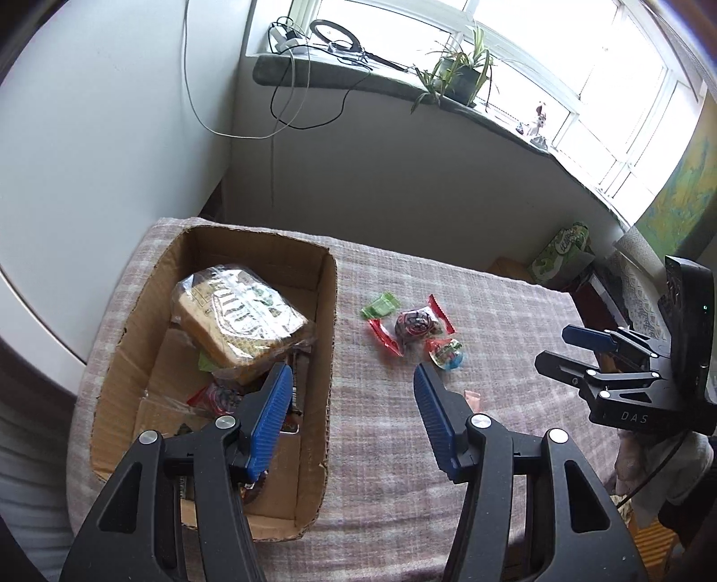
Along the viewing direction, how far away is the spot at (219, 274)? [mm] Answer in JSON.
=> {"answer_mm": 230}
Along the viewing direction, how far away is the spot at (345, 402)? [mm] Answer in JSON.
=> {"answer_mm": 251}
Along the viewing direction, how far away is the spot at (371, 515)? [mm] Answer in JSON.
=> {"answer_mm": 186}
Along the viewing direction, how far away is the spot at (297, 177)? [mm] Answer in JSON.
=> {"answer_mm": 667}
